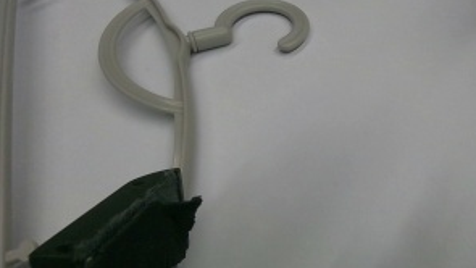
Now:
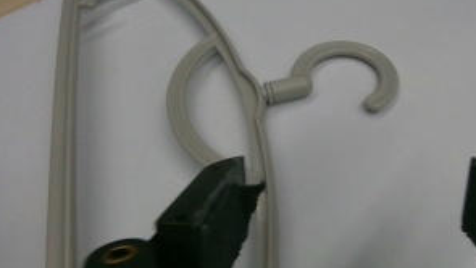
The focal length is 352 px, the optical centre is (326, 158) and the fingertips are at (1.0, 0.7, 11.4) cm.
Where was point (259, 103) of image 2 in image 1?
[182, 48]
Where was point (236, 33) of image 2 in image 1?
out of view
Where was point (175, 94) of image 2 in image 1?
[106, 47]
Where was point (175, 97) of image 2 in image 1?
[106, 50]
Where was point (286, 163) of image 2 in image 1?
[209, 102]
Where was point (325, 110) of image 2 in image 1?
[244, 54]
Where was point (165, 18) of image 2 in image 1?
out of view
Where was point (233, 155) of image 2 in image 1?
[160, 94]
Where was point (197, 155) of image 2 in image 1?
[130, 93]
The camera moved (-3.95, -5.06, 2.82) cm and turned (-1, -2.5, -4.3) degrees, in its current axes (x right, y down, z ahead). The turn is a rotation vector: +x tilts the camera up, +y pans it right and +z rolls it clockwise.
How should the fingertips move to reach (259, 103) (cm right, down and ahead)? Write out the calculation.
Match in image 1: (182, 48)
Lens distortion: small
Without the rotation = (182, 48) rotated by (1, 2.5, 4.3) degrees = (208, 33)
Disparity in y = 33 - 103 = -70 px
Pixels from centre = 33 - 158 = -125 px
Depth = (focal length * move down - pixels from centre * move ahead) / disparity = (352 * (-5.06) - (-125) * 2.82) / (-70) = (-1781.12 - (-352.5)) / (-70) = -1428.62 / (-70) = 20.4 cm
Right of the camera = (x - centre x) * depth / focal length = (259 - 326) * 20.4 / 352 = -3.9 cm
Down from the camera = (y - centre y) * depth / focal length = (103 - 158) * 20.4 / 352 = -3.2 cm
Offset = (right, down, depth) - fingertips = (-3.9, -3.2, 20.4) - (1.0, 0.7, 11.4) = (-4.9, -3.9, 9.0) cm
Between the fingers? no
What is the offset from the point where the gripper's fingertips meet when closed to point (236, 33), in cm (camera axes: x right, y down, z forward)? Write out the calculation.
Match in image 1: out of view, so can't triangulate
Depth by eye ~ 25.4 cm
Right of the camera = (x - centre x) * depth / focal length = (236 - 326) * 25.4 / 352 = -6.5 cm
Down from the camera = (y - centre y) * depth / focal length = (33 - 158) * 25.4 / 352 = -9.0 cm
Offset = (right, down, depth) - fingertips = (-6.5, -9.0, 25.4) - (1.0, 0.7, 11.4) = (-7.5, -9.7, 14.0) cm
Between the fingers? no
